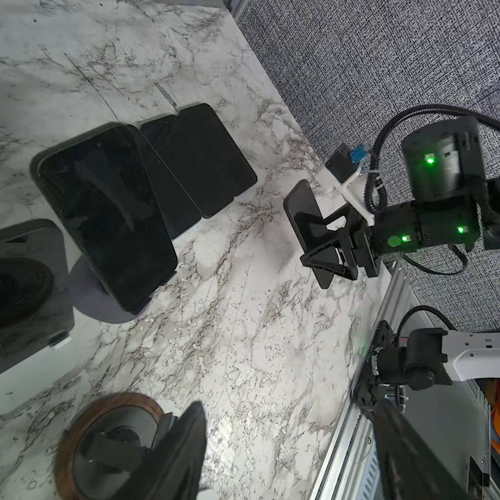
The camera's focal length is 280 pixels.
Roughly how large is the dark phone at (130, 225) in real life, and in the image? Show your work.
Real size ≈ 14.5 cm
Opposite edges: (73, 138), (166, 280)
Size in the image = √((166 − 73)² + (280 − 138)²) = 170 px
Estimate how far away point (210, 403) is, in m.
0.343
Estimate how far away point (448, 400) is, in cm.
73.8
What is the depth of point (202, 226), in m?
0.410
